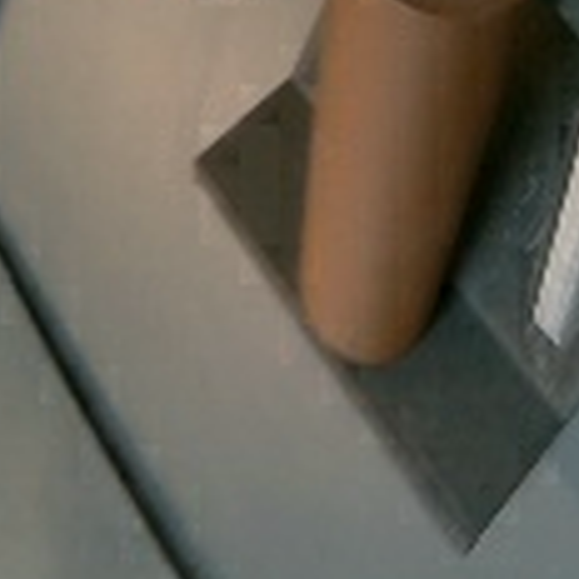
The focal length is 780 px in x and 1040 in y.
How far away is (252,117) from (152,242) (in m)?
0.081

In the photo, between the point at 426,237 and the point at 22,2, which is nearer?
the point at 426,237

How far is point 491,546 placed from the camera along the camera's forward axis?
24.0 centimetres

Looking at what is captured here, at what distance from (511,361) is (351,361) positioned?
0.151 feet

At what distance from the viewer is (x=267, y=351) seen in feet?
0.936

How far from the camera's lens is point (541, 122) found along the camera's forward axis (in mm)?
208

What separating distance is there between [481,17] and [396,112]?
0.076ft

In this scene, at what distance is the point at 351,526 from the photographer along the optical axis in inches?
10.70

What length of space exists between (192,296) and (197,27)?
3.02 inches

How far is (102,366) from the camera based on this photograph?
1.117 ft

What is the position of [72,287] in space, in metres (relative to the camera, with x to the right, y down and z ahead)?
(-0.094, -0.001, 0.346)

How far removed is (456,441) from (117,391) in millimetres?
171

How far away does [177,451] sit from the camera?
319 mm

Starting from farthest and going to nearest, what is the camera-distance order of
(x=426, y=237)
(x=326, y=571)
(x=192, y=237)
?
(x=192, y=237), (x=326, y=571), (x=426, y=237)

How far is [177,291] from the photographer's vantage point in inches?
12.16

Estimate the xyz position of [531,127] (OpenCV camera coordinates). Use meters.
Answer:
(0.067, -0.034, 0.210)

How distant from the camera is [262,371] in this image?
0.288 metres

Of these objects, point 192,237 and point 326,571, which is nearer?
point 326,571

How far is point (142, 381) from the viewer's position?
1.071 ft

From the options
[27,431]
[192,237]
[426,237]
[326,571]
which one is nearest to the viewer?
[426,237]

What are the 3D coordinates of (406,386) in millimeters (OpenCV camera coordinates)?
(33, 20, 219)

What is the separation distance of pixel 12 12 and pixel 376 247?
238 millimetres
